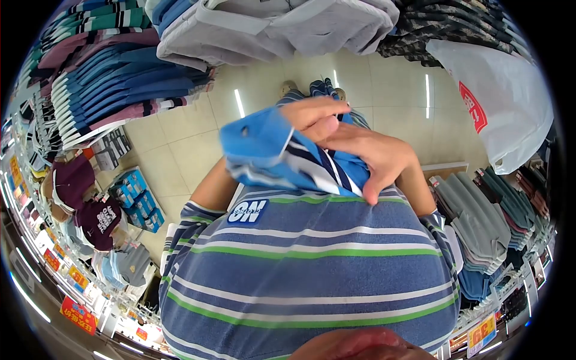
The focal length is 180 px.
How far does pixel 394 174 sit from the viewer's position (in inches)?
8.34

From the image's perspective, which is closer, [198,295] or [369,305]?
[369,305]

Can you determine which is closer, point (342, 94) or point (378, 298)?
point (378, 298)

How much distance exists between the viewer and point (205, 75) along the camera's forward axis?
785 millimetres

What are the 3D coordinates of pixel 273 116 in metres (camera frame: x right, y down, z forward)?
(-0.008, -0.080, 0.206)

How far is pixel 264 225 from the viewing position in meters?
0.197

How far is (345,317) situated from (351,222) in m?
0.099

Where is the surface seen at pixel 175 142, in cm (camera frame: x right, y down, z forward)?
(-98.9, -39.6, 150.9)

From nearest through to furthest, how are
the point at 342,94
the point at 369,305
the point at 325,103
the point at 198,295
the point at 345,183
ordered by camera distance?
the point at 369,305, the point at 198,295, the point at 345,183, the point at 325,103, the point at 342,94

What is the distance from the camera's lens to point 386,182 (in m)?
0.208

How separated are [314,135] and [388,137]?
121 millimetres

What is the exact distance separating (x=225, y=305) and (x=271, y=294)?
0.160 feet

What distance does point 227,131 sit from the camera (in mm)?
211

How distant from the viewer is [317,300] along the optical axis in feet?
0.457

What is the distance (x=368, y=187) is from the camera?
0.203 metres

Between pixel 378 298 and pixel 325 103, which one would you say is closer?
pixel 378 298

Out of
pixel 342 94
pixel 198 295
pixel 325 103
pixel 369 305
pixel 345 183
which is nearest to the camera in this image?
pixel 369 305

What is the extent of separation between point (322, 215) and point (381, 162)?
11.0 cm

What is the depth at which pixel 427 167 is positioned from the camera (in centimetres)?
124.8

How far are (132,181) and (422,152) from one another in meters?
3.030

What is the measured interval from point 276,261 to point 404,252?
13.6cm

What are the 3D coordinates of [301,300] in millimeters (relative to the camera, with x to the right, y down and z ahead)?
(19, 103, 141)

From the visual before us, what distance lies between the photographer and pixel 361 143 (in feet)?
0.761
